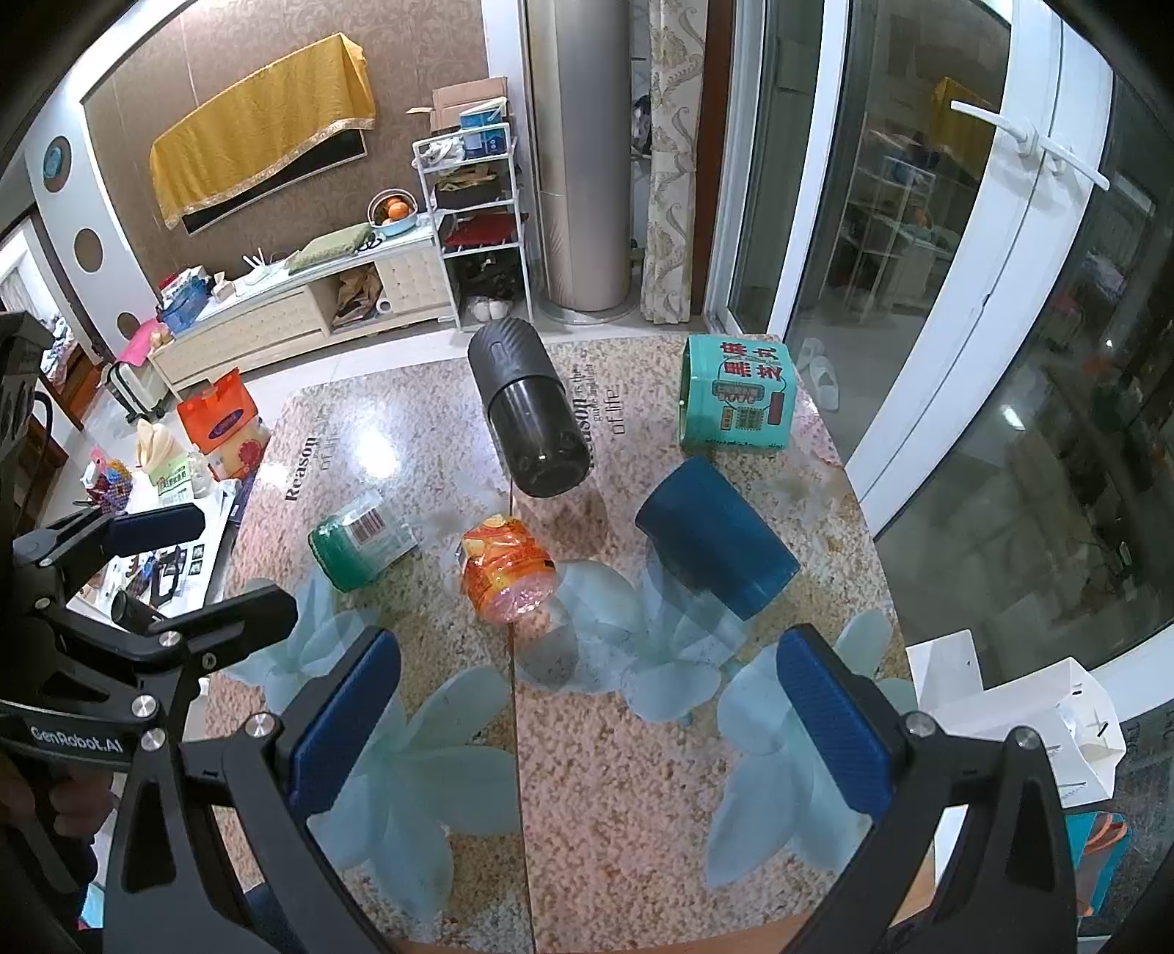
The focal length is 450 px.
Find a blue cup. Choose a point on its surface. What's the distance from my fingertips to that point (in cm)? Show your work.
Where the fingertips would meet: pixel (594, 622), depth ≈ 12.9 cm
Blue cup: pixel (715, 547), depth ≈ 29.7 cm
Forward = object depth − fingertip depth = 29.7 − 12.9 = 16.8 cm
Right of the fingertips ≈ 8.4 cm
Down from the fingertips ≈ -0.3 cm
Total distance = √(forward² + right² + down²) = √(16.8² + 8.4² + (-0.3)²) = 18.8 cm
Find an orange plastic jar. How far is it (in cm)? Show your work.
Location: (507, 569)
Opposite edges: (463, 590), (543, 547)
Apparent span = √((543 − 463)² + (590 − 547)²) = 91 px
True span ≈ 6.3 cm
Distance = focal length × true span / apparent span = 450 × 6.3 / 91 = 31.2 cm
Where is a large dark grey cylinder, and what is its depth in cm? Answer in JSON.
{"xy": [529, 414], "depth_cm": 35.7}
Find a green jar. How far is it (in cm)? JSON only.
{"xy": [360, 539], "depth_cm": 31.4}
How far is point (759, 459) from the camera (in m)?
0.41
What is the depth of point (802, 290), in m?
0.98
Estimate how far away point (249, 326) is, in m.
1.47
